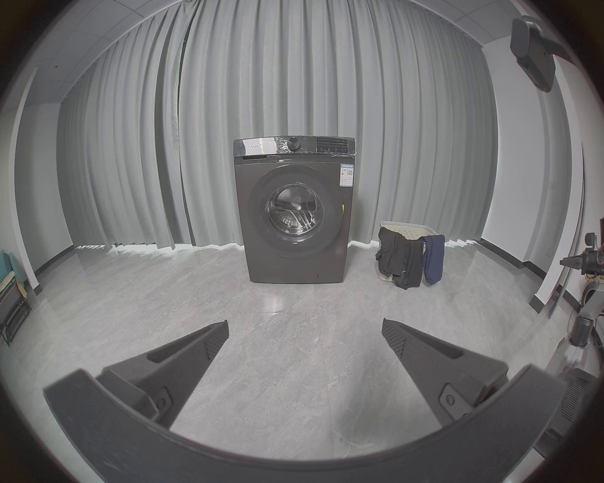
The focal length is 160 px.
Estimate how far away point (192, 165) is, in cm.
117.5
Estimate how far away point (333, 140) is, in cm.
68.2
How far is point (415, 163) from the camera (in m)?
1.200
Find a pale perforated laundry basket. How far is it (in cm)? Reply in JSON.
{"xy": [412, 232], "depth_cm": 106.3}
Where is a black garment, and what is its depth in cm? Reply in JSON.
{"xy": [399, 257], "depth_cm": 86.4}
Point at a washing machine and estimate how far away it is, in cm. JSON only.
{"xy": [294, 181], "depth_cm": 76.6}
